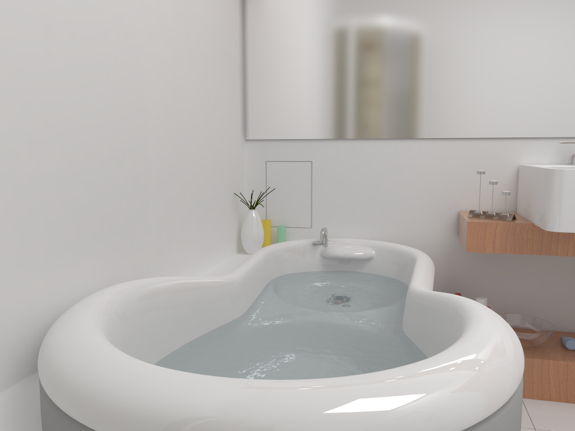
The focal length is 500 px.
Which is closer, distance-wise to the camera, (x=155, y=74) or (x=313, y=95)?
(x=155, y=74)

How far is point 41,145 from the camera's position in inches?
44.3

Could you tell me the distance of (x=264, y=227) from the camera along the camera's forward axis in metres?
2.50

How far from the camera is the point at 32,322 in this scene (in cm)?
111

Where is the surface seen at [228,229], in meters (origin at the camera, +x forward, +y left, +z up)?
(2.30, 0.27, -0.06)

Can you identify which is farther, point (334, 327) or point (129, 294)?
point (334, 327)

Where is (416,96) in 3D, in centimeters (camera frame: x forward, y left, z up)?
(228, -59, 54)

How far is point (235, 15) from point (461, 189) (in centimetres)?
132

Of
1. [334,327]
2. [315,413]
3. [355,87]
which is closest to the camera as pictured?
[315,413]

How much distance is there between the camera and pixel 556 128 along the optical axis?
216 centimetres

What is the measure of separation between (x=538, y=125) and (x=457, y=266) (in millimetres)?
716

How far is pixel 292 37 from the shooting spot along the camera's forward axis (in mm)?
2380

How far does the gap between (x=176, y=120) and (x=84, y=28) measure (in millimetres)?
540

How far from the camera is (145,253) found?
159 cm

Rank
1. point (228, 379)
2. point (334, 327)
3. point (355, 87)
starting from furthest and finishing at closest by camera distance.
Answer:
point (355, 87) > point (334, 327) > point (228, 379)

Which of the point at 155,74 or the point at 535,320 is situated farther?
the point at 535,320

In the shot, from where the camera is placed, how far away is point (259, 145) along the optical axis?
2496 millimetres

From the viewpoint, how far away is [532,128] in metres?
2.18

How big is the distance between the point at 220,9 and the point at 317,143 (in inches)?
29.4

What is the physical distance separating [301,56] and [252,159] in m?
0.55

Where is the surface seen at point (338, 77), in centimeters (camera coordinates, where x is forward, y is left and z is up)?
(235, -24, 65)

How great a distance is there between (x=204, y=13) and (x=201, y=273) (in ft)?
3.40

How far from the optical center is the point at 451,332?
116cm
